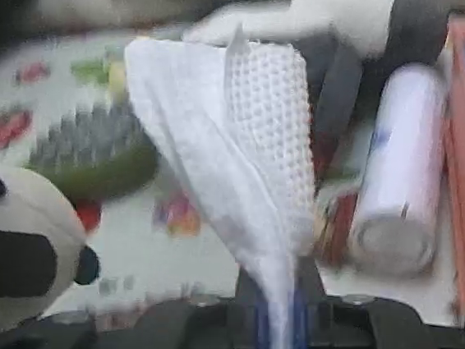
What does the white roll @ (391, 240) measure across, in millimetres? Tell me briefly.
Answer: I'd say 53 millimeters.
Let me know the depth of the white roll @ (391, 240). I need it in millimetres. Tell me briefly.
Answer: Estimated at 389 millimeters.
